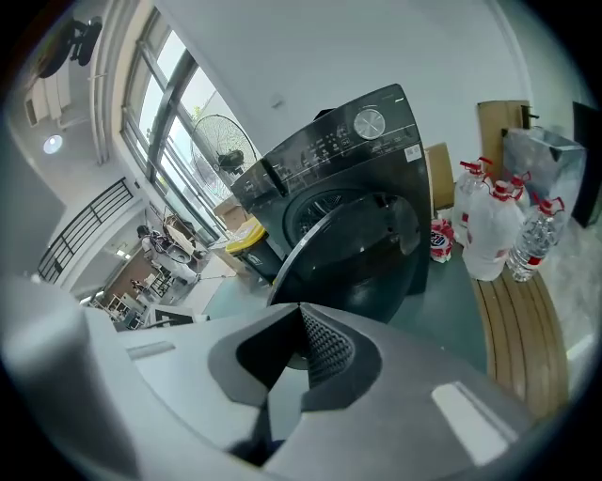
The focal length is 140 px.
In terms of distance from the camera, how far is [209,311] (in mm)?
1475

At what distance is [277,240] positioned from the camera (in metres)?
0.638

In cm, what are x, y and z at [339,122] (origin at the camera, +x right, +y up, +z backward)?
(8.7, 25.5, -26.3)

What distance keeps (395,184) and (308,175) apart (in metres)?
0.234

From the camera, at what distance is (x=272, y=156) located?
36.7cm

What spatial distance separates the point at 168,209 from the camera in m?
2.905

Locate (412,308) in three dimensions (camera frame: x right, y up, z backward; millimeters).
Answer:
(570, -370, -564)

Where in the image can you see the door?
(347, 254)

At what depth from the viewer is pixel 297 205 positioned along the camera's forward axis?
0.460 meters

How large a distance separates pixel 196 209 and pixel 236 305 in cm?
256.6

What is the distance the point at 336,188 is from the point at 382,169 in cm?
13.0

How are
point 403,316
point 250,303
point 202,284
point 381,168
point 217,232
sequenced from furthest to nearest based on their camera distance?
1. point 217,232
2. point 202,284
3. point 250,303
4. point 403,316
5. point 381,168

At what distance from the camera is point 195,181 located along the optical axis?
2167 mm

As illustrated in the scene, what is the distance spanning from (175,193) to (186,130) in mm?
1630

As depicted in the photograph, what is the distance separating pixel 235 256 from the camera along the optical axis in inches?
38.66

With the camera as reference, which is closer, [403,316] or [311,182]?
[311,182]

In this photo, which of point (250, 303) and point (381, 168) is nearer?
point (381, 168)

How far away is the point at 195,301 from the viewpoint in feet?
6.203
